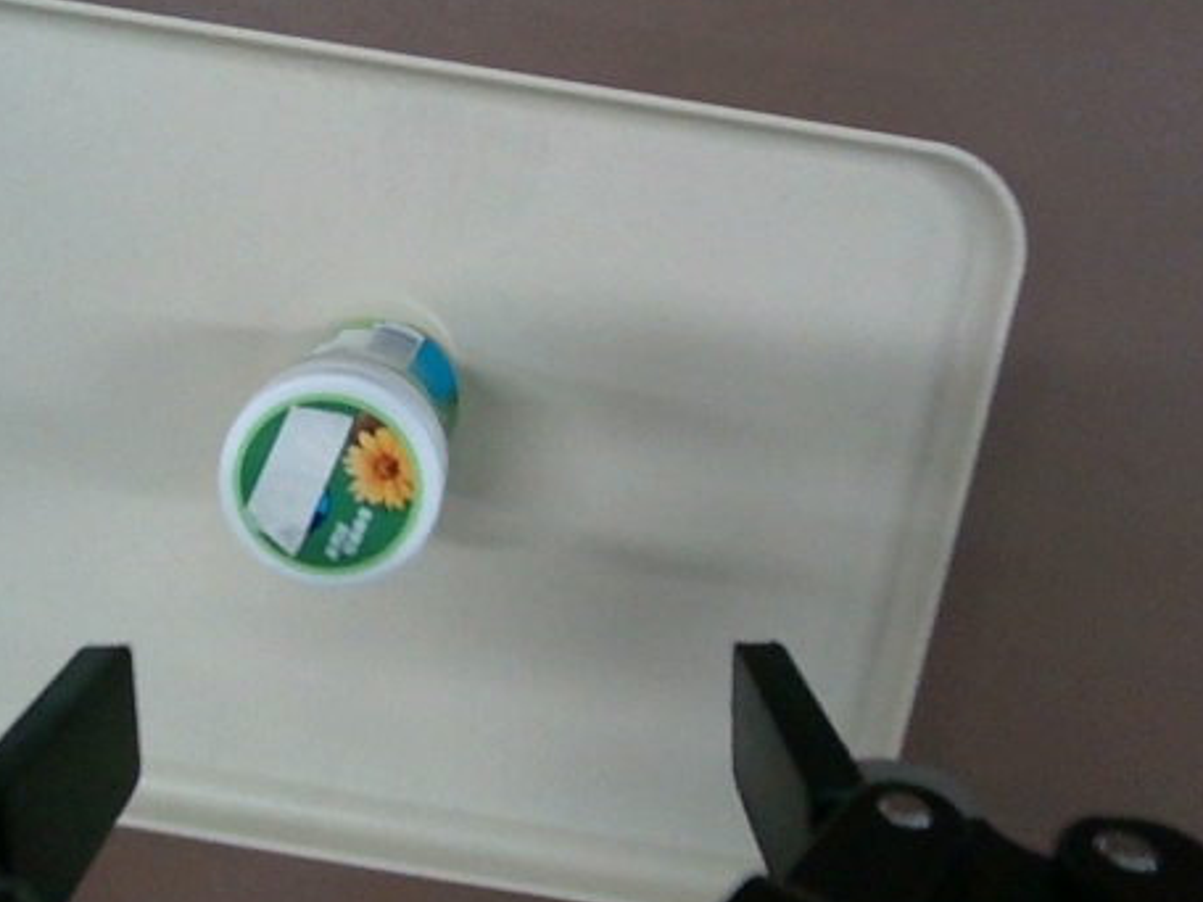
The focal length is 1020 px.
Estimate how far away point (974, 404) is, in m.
0.319
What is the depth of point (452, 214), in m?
0.315
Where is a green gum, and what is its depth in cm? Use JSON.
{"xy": [333, 457], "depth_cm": 24.4}
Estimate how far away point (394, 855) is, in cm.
35.0
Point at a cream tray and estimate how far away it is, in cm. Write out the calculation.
Pixel: (700, 328)
Opposite edges: (282, 851), (413, 58)
Size in pixels = √((413 - 282)² + (851 - 58)²) = 804 px
Actual size ≈ 27.2 cm
Depth = focal length × actual size / size in pixels = 1020 × 27.2 / 804 = 34.5 cm
